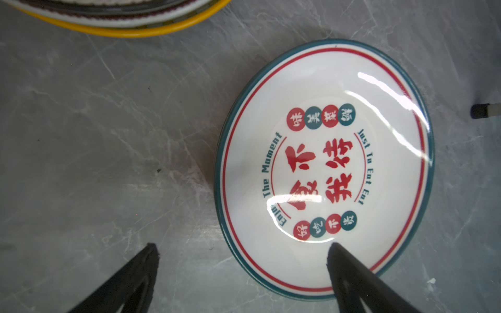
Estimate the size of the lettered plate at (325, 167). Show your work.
Real span ≈ 19.3 cm
Edges: (319, 298), (330, 39)
Apparent span = √((330 - 319)² + (298 - 39)²) = 259 px
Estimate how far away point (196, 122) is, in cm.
14.4
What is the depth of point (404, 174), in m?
0.161
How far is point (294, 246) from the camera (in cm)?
15.4
